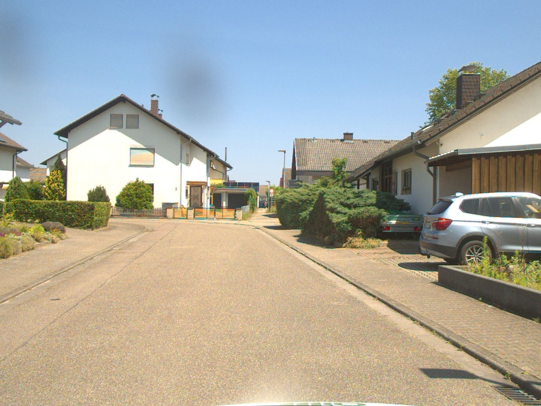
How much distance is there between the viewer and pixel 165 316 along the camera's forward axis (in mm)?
7359

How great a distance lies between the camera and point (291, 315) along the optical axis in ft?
24.7

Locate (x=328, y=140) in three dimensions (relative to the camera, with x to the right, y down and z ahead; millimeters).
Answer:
(5587, -5684, 52041)

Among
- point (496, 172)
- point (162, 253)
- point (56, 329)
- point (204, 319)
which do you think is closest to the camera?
point (56, 329)

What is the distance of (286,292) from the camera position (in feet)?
31.1

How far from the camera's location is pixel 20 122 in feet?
69.4

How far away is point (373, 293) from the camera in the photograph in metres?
9.45

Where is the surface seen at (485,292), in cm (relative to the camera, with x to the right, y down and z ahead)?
(349, 138, 874)

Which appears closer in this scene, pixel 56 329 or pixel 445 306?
pixel 56 329

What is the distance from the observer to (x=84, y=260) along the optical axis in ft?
46.8

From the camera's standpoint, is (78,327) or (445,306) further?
(445,306)

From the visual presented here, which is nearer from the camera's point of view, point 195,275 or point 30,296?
point 30,296

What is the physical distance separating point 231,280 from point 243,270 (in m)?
1.45

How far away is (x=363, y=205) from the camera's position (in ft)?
66.5

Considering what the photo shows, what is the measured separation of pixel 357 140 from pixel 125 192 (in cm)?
2214

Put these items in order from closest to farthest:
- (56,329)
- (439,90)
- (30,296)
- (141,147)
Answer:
(56,329) → (30,296) → (141,147) → (439,90)

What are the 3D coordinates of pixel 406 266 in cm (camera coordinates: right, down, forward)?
(325, 143, 1291)

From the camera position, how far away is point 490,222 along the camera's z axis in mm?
11789

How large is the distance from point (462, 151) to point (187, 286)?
28.9ft

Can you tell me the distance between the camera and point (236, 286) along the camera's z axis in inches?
393

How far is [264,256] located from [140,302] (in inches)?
285

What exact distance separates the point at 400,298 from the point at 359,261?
5.21 m

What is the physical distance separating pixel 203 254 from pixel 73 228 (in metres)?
11.0
